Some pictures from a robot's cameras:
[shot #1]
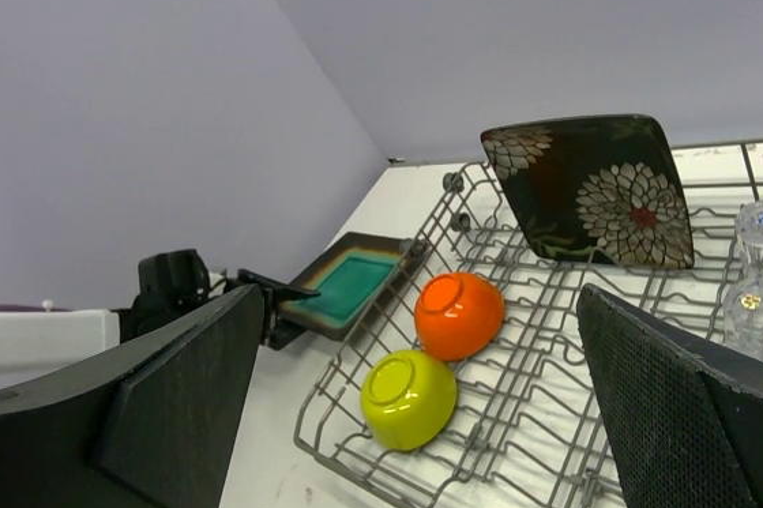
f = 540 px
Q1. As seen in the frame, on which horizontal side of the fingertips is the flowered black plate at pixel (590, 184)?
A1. right

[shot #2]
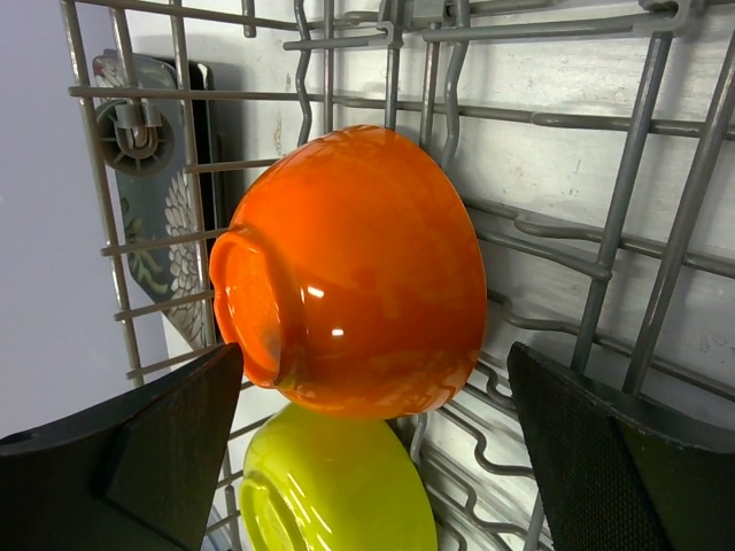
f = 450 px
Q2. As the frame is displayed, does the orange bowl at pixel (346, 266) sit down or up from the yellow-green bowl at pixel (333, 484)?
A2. up

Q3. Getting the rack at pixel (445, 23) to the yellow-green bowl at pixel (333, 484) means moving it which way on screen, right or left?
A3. left

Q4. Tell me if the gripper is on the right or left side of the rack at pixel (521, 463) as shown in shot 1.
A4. left

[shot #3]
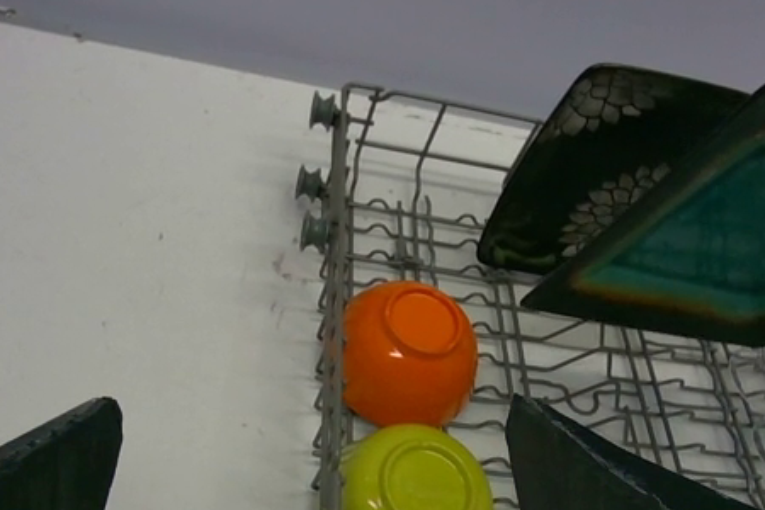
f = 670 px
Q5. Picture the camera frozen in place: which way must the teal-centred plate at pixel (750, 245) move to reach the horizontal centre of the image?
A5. left

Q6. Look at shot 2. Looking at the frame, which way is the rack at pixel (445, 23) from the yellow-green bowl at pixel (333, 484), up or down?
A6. up

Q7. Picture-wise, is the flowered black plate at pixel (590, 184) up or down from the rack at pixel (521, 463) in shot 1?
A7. up

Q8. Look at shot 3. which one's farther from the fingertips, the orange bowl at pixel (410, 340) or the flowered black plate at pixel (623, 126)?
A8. flowered black plate

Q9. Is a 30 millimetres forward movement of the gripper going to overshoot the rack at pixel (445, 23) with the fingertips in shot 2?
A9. no

